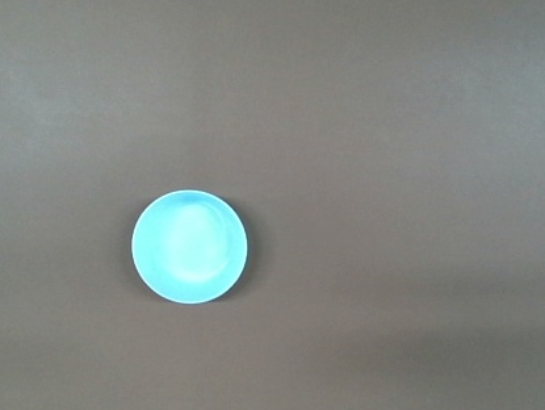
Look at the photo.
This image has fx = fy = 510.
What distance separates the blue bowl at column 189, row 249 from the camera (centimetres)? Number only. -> 56.1
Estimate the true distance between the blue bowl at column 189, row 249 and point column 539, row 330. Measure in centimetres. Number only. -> 40.9
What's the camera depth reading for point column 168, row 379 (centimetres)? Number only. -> 57.4
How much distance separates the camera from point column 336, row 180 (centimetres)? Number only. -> 56.7
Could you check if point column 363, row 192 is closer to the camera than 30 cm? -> nope
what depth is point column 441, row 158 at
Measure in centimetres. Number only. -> 56.9
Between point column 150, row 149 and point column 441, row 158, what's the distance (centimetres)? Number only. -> 31.9
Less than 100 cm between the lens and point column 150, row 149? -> yep
